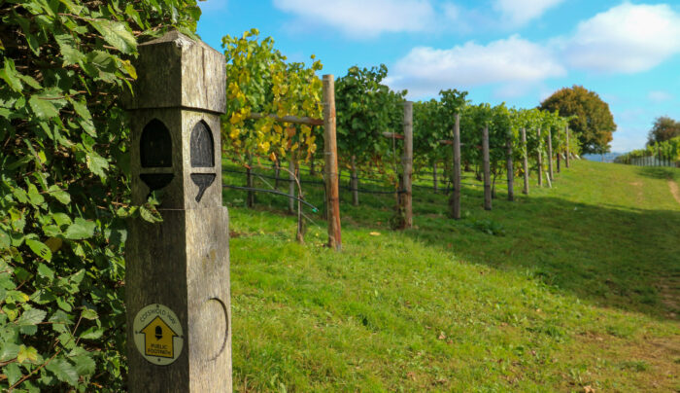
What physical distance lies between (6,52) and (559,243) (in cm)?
1172

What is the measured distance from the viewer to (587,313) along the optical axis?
6797 mm

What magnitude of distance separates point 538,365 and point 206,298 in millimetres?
4546

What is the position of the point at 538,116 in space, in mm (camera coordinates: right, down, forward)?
(10375, -4185, 23891)

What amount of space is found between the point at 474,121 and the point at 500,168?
12.7 ft

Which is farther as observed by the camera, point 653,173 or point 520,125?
point 653,173

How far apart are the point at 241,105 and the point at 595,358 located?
584cm

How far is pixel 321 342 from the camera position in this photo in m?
4.26

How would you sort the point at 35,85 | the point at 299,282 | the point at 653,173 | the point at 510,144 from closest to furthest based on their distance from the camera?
the point at 35,85, the point at 299,282, the point at 510,144, the point at 653,173

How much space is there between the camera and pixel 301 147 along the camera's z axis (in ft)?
32.5

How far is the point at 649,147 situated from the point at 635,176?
22.7 metres

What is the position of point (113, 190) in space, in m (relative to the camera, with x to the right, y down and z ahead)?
(-0.99, -0.03, 1.99)

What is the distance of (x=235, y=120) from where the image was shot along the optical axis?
23.7 feet

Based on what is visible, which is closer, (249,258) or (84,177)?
(84,177)

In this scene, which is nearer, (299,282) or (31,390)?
(31,390)

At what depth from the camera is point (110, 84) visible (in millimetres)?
1829

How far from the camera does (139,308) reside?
5.49 feet

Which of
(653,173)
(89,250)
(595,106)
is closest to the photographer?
(89,250)

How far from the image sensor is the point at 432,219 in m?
12.5

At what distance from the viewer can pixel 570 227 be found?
45.0ft

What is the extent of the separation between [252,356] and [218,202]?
95.4 inches

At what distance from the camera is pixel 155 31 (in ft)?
5.79

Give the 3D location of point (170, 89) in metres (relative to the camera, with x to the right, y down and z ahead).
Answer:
(-0.59, -0.37, 1.59)
